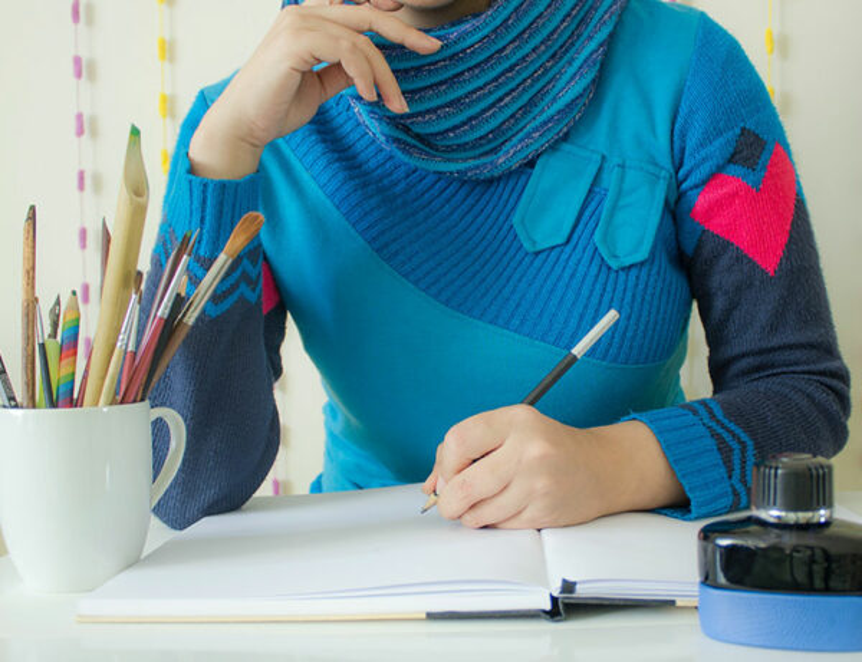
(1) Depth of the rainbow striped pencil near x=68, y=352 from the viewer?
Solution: 80.8 cm
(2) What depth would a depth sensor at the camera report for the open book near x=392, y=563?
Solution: 77.0 cm
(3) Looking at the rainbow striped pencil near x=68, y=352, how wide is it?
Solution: 0.9 cm
